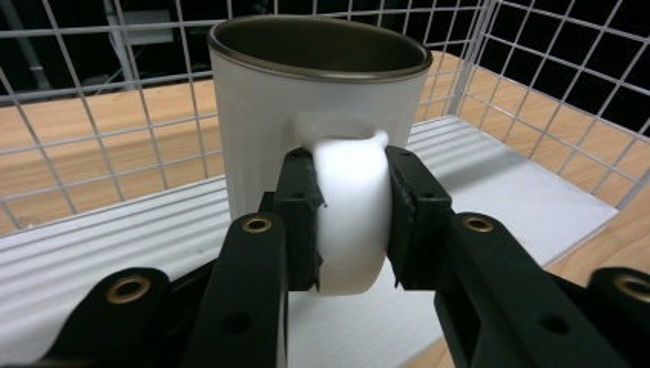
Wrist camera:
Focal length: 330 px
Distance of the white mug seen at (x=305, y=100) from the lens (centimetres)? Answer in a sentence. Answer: The white mug seen at (x=305, y=100) appears at a camera distance of 9.9 centimetres.
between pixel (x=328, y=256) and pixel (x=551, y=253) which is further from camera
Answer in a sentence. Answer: In terms of distance to the camera, between pixel (x=328, y=256) and pixel (x=551, y=253) the larger belongs to pixel (x=551, y=253).
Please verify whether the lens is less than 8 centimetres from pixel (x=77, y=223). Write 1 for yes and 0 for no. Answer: 0
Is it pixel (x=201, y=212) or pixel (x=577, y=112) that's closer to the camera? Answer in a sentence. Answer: In this photo, of pixel (x=201, y=212) and pixel (x=577, y=112), the one closer to the camera is pixel (x=201, y=212).
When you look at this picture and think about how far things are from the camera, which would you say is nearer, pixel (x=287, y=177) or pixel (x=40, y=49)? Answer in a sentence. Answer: Weighing pixel (x=287, y=177) against pixel (x=40, y=49) for camera distance, the nearer is pixel (x=287, y=177).
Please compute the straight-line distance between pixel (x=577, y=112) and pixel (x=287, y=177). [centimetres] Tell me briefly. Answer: Pixel (x=577, y=112) and pixel (x=287, y=177) are 44.3 centimetres apart.
